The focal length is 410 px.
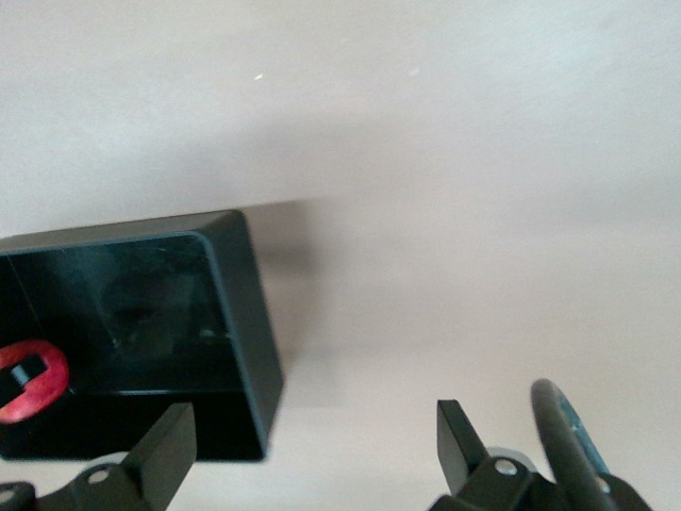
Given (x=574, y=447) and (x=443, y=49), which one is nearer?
(x=574, y=447)

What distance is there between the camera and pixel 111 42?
1.239 feet

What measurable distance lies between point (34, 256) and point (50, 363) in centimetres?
12.0

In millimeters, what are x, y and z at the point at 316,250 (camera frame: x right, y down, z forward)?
(-27, -7, 423)

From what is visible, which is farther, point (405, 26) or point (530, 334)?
point (530, 334)

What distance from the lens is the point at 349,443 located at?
1.682ft

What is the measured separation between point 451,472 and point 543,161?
309 millimetres

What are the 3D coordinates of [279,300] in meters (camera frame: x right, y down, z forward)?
(-0.070, 0.048, 0.451)

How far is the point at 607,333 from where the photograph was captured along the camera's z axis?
406 mm

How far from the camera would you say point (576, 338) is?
1.355 feet

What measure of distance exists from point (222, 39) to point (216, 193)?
141 mm

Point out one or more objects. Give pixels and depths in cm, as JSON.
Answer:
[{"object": "apple", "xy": [33, 384], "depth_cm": 42.3}]

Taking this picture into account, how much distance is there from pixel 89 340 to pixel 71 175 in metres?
0.192

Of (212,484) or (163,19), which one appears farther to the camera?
(212,484)

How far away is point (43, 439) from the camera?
17.21 inches

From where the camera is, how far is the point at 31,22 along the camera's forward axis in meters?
0.383

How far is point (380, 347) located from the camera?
454mm

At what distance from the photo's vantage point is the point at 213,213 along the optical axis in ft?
1.324
